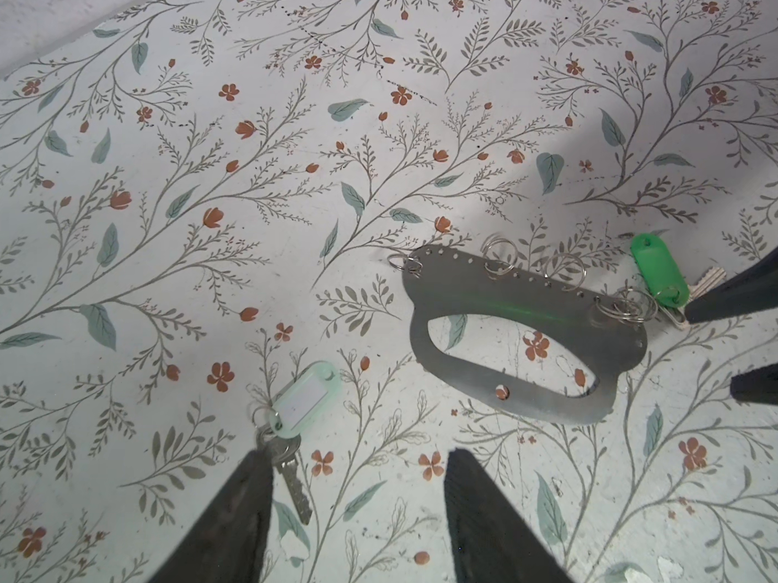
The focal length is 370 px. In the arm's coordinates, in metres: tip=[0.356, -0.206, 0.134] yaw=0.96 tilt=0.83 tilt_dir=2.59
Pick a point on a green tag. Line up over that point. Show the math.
Green tag: at (660, 269)
Where the gripper would land: (367, 436)
Gap right in the image ≈ 0.187 m
Gap up in the image ≈ 0.090 m
Image right, in the arm's axes = (cos(yaw), sin(yaw)) = (cos(0.96), sin(0.96)) = (0.574, 0.819)
Image up, in the arm's axes = (-sin(yaw), cos(yaw)) = (-0.819, 0.574)
Move = gap right × image right + gap up × image up = 0.187 × (0.574, 0.819) + 0.090 × (-0.819, 0.574) = (0.034, 0.205) m
New position = tip + move = (0.356, -0.206) + (0.034, 0.205) = (0.390, -0.001) m
Distance to move = √(0.034² + 0.205²) = 0.208 m
Lined up to begin with (within 0.02 m)? 0.208 ≥ 0.02, so no
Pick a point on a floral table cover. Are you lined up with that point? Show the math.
Floral table cover: at (134, 228)
Where the gripper would land: (367, 436)
Gap right in the image ≈ -0.167 m
Gap up in the image ≈ 0.130 m
Image right, in the arm's axes = (cos(yaw), sin(yaw)) = (cos(0.96), sin(0.96)) = (0.574, 0.819)
Image up, in the arm's axes = (-sin(yaw), cos(yaw)) = (-0.819, 0.574)
Move = gap right × image right + gap up × image up = -0.167 × (0.574, 0.819) + 0.130 × (-0.819, 0.574) = (-0.202, -0.062) m
New position = tip + move = (0.356, -0.206) + (-0.202, -0.062) = (0.154, -0.268) m
Distance to move = √((-0.202)² + (-0.062)²) = 0.211 m
Lined up (within 0.02 m)? 0.211 ≥ 0.02, so no
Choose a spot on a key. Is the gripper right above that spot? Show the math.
Key: at (281, 448)
Where the gripper would land: (367, 436)
Gap right in the image ≈ -0.050 m
Gap up in the image ≈ -0.006 m
Image right, in the arm's axes = (cos(yaw), sin(yaw)) = (cos(0.96), sin(0.96)) = (0.574, 0.819)
Image up, in the arm's axes = (-sin(yaw), cos(yaw)) = (-0.819, 0.574)
Move = gap right × image right + gap up × image up = -0.050 × (0.574, 0.819) + (-0.006) × (-0.819, 0.574) = (-0.024, -0.044) m
New position = tip + move = (0.356, -0.206) + (-0.024, -0.044) = (0.332, -0.250) m
Distance to move = √((-0.024)² + (-0.044)²) = 0.050 m
Lined up (within 0.02 m)? 0.050 ≥ 0.02, so no
